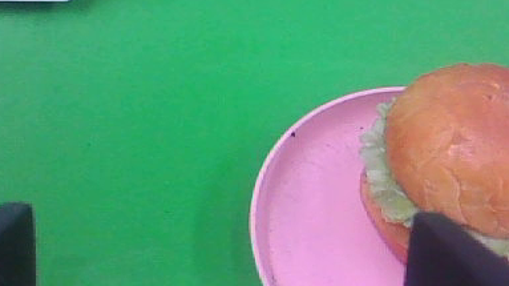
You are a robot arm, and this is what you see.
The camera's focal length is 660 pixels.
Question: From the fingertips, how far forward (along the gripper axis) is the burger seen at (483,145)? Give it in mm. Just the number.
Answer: 182

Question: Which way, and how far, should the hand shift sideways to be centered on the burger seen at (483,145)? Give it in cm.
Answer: right 12.6

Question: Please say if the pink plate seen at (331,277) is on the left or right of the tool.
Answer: right

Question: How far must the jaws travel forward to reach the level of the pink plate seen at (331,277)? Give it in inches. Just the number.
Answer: 8.1

